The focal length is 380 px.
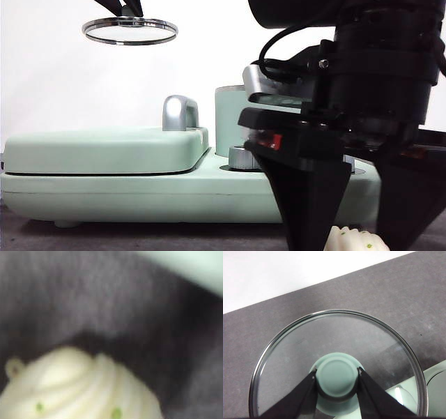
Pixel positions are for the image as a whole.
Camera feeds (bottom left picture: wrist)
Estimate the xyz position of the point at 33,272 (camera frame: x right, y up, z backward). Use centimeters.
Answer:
(-2.4, 1.9, -11.6)

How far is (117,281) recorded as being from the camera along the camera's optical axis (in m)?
0.118

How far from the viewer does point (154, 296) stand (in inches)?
4.71

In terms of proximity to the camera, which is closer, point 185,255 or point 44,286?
point 185,255

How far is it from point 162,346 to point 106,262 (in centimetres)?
3.2

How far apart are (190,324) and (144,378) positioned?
0.022 meters

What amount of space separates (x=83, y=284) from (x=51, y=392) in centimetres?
3.5

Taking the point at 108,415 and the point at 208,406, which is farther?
the point at 208,406

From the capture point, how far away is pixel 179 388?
12.7 centimetres

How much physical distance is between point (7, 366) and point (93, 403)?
1.34 inches

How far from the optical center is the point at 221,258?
0.065 m

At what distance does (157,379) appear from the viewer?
126 millimetres

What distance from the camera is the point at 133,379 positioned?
11.3 centimetres

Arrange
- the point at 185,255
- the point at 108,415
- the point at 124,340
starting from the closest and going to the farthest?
the point at 185,255, the point at 108,415, the point at 124,340

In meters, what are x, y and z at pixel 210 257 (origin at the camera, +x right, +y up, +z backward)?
(0.016, 0.013, -0.066)

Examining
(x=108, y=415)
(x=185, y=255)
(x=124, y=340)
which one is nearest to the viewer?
(x=185, y=255)

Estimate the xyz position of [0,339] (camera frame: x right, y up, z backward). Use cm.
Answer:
(-3.6, -0.1, -12.0)

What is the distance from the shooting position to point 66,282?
117 mm

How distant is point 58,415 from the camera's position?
3.95 inches

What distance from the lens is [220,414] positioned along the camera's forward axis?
129mm

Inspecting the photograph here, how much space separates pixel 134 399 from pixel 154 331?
2.5cm

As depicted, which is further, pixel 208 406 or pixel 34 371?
pixel 208 406

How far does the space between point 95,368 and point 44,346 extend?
2.2 cm
